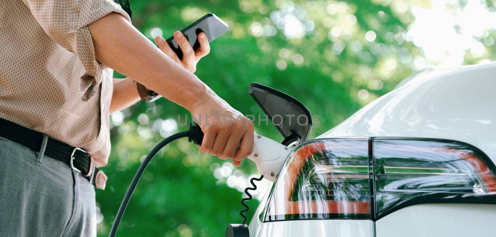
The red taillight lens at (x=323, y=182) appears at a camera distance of 104.8 cm.
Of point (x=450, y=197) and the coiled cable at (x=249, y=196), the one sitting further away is the coiled cable at (x=249, y=196).
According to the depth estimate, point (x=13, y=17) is 130.2 cm from the camera.
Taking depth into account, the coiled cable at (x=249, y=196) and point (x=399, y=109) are 36.0 cm apart.
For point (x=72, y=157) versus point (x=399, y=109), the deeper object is point (x=72, y=157).
